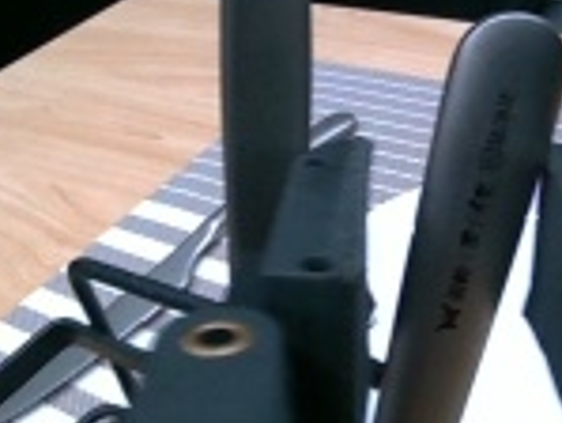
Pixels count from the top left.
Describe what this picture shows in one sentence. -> A close-up from a gripper's camera shows dark gripper parts in front of a wooden table with a grey-and-white striped cloth, a metal utensil and a white object.
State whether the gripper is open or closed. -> The gripper looks open, with a gap between its two long upright fingers.
Is the camera more than 0.2 m away from the point near 473,251? (yes/no) -> No
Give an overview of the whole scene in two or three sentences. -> Dark gripper parts fill much of the foreground, including two long upright pieces, one of which has dark markings on it. Behind them, a silver metal utensil lies on a grey-and-white striped cloth, with a plain white surface beside it. The cloth is on a light wooden table, and the background beyond the table is black.
